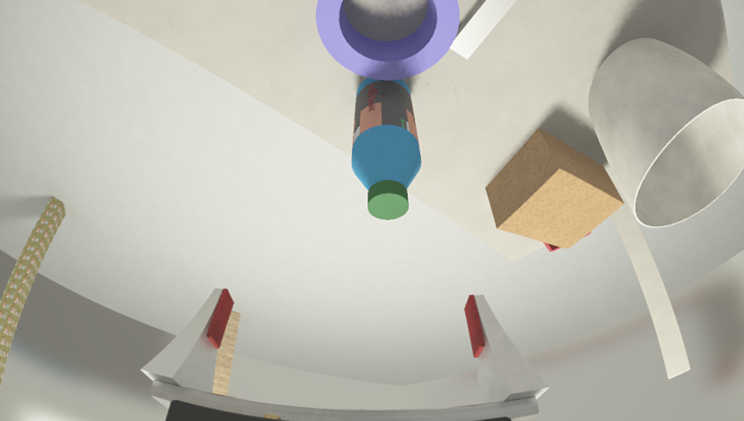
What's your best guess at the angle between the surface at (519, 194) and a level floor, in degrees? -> 90
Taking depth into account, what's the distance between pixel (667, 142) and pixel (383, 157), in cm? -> 23.8
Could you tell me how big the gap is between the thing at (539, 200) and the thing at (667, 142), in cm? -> 2.9
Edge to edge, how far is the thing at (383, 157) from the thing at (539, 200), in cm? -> 15.7
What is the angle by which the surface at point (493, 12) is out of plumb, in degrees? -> 90
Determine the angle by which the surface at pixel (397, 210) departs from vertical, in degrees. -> 90
